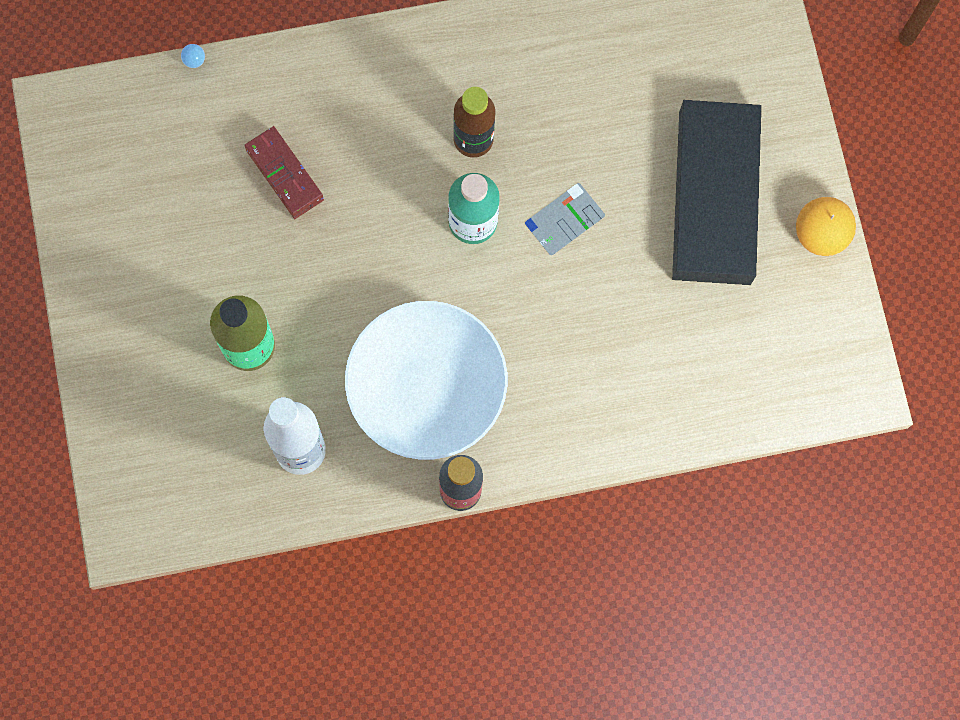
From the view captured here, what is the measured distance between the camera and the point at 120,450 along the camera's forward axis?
2.150m

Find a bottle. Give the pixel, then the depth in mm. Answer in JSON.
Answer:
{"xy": [242, 333], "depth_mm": 2047}

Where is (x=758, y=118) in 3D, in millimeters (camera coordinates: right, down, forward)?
(339, -294, 2211)

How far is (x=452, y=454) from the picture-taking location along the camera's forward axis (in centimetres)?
209.6

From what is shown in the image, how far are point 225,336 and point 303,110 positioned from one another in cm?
35.1

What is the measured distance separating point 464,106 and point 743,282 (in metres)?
0.401

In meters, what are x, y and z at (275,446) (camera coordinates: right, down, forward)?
(-0.226, 0.096, 2.007)

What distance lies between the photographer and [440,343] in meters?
2.176

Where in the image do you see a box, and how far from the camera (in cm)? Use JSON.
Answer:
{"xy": [717, 192], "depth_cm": 218.9}

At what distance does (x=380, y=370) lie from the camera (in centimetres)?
216.5

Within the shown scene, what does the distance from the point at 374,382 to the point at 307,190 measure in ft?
0.819

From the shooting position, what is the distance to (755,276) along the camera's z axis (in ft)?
7.117

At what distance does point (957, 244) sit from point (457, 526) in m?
0.963

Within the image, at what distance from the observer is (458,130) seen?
7.123ft

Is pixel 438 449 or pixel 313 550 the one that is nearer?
pixel 438 449

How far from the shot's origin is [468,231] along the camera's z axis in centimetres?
216.5

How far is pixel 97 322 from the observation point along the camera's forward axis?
218.4 cm

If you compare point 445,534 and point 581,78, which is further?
point 445,534

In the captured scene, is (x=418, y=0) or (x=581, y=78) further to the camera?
(x=418, y=0)
